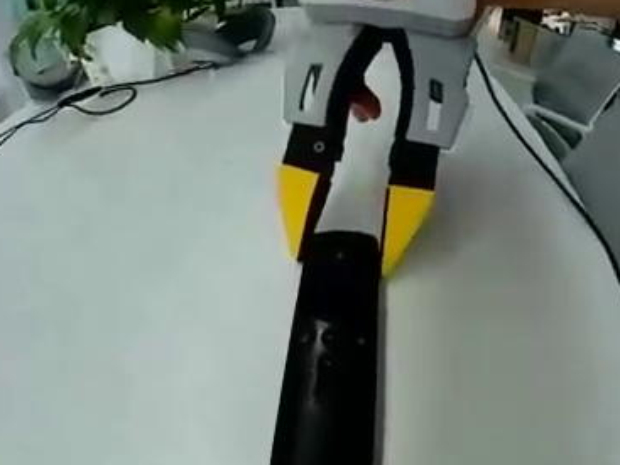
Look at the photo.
In this photo, of point [193, 372] and point [208, 125], the more distant one is point [208, 125].
In this photo, of point [316, 76] and point [367, 112], the more distant one is point [367, 112].
In this photo, of point [298, 372] and point [296, 298], the more distant one is point [296, 298].
Point [367, 112] lies at a distance from point [208, 125] of about 0.192 meters.
The estimated depth of point [600, 310] from the camera is 0.162 meters.
The direct distance between point [316, 76] and point [298, 372] works out to 0.137 meters.
The direct distance between point [296, 298] and point [193, 372] works out to 0.060 meters.
